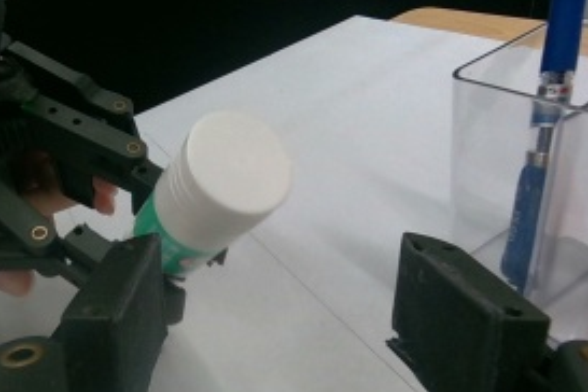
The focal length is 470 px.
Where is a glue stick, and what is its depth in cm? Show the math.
Pixel: (220, 188)
Edge pixels: (181, 153), (243, 233)
Apparent span = sqrt((243 - 181)^2 + (233 - 153)^2) = 101 px
True span: about 2.7 cm
Distance = focal length * true span / apparent span = 470 * 2.7 / 101 = 12.6 cm
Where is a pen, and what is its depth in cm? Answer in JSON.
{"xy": [515, 261], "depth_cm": 18.6}
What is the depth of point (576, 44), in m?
0.172
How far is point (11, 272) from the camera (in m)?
0.147
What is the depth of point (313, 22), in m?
1.240
